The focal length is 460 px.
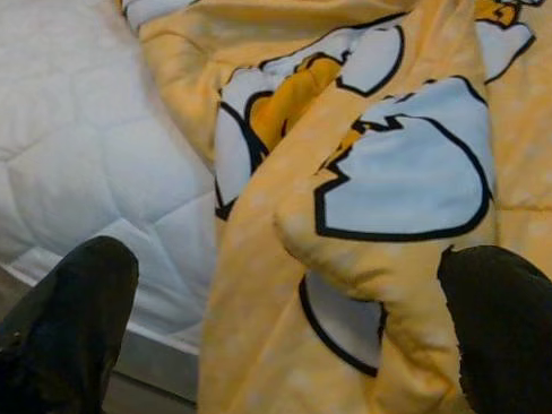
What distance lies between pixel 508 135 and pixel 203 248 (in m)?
0.232

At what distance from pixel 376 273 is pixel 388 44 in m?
0.239

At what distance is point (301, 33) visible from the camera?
439 mm

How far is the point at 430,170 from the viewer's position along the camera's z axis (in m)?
0.254

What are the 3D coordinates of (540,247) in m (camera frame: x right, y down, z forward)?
(0.151, 0.023, 0.265)

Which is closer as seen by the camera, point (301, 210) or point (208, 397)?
point (301, 210)

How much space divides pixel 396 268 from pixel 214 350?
14.4 cm

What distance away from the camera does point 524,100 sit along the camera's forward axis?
34.9 centimetres

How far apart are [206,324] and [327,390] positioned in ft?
0.323

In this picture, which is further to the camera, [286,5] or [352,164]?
[286,5]

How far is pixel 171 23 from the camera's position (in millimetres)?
439

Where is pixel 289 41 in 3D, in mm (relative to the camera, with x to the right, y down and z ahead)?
(12, -156, 437)

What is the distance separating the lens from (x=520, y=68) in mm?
376

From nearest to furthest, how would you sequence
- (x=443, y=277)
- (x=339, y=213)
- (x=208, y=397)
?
1. (x=443, y=277)
2. (x=339, y=213)
3. (x=208, y=397)

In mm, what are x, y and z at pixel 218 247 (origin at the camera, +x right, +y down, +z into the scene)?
(-41, 29, 322)

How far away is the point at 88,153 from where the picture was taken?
0.400 metres

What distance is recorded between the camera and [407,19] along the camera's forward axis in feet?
1.332

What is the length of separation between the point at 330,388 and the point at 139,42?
1.268 ft

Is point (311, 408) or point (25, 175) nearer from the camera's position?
point (311, 408)

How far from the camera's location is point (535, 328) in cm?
7.3

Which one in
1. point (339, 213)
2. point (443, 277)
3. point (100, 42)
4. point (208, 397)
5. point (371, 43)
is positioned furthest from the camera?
point (100, 42)

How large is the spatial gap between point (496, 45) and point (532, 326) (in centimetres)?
39.2

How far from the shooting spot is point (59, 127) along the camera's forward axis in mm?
427
